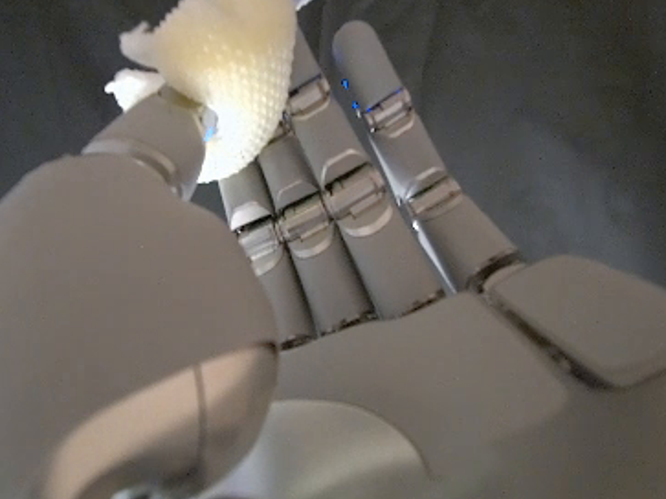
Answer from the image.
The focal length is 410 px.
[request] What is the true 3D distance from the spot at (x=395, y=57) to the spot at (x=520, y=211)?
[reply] 19.2 cm
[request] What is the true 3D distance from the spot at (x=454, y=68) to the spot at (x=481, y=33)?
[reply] 3.4 cm
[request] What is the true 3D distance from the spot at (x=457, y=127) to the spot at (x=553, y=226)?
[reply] 13.4 cm
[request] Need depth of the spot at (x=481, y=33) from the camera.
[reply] 38.2 cm
